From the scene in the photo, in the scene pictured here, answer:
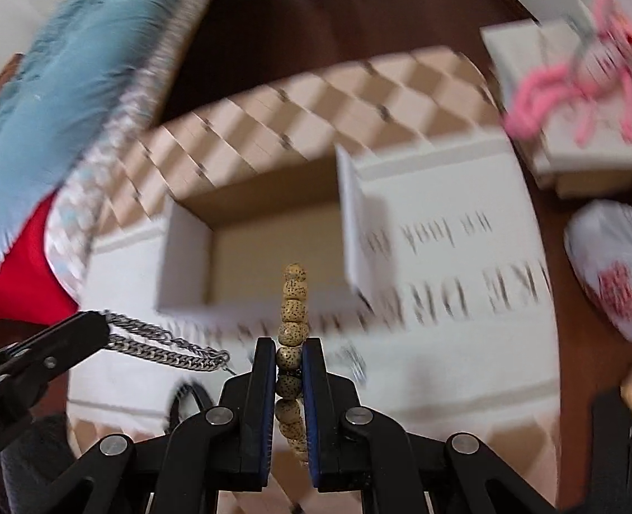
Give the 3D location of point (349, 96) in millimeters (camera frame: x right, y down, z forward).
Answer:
(44, -198, 393)

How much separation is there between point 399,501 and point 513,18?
4.990ft

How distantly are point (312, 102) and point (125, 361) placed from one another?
40.0 centimetres

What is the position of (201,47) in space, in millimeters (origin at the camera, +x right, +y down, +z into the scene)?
(-580, -1108, 1507)

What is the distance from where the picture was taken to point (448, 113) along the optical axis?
13.28 inches

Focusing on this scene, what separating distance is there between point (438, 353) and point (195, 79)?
1.59 metres

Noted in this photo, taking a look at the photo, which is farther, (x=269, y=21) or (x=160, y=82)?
(x=269, y=21)

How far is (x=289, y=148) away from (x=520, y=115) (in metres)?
0.48

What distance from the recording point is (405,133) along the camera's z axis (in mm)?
346

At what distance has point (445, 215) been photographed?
30.0 centimetres

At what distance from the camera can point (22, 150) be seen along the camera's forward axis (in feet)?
1.43

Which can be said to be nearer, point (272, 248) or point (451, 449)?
point (451, 449)

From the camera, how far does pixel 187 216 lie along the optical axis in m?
0.35

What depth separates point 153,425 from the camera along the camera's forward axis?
318mm

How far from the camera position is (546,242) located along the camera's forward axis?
660 mm

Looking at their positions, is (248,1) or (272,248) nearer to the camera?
(272,248)

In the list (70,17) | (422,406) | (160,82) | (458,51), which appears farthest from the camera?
(70,17)

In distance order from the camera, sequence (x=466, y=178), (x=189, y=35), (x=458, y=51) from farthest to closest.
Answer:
(x=458, y=51) → (x=189, y=35) → (x=466, y=178)

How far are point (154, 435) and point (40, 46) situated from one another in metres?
2.09

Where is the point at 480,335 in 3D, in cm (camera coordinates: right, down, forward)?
(13.5, 6.3, 25.4)

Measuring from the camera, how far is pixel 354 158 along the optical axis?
355 millimetres

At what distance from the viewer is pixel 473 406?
23.5cm

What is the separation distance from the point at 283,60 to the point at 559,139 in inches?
42.08
